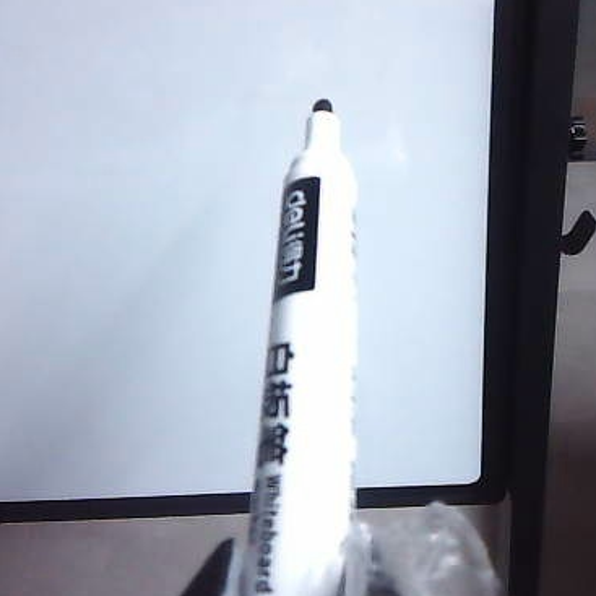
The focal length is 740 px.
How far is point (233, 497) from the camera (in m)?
0.48
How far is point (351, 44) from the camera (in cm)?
36.2
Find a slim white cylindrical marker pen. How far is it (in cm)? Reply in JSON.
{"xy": [304, 457], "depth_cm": 10.4}
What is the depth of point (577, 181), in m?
2.93
